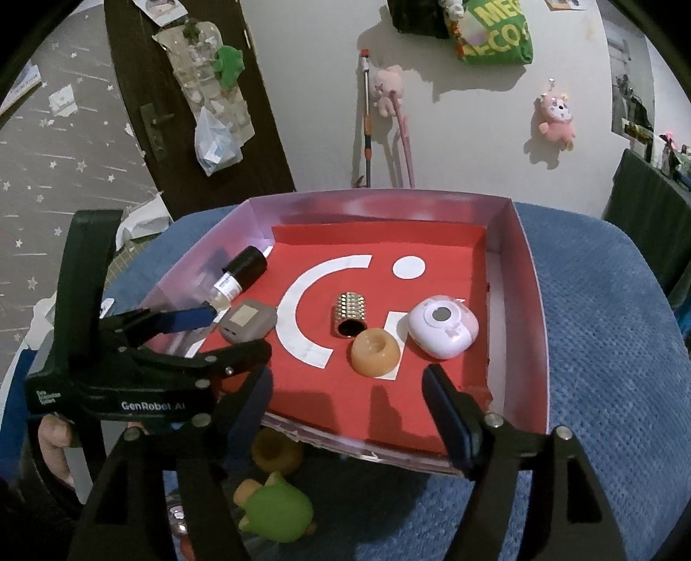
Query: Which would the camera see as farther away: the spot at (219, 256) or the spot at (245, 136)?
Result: The spot at (245, 136).
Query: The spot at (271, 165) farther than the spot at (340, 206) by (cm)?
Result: Around 102.4 cm.
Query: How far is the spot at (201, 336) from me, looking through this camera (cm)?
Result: Around 25.2 cm.
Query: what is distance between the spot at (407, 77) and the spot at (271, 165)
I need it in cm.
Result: Around 86.3 cm.
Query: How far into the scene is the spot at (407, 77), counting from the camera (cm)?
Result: Around 83.2 cm.
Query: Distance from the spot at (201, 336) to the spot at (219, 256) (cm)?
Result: Around 10.0 cm.
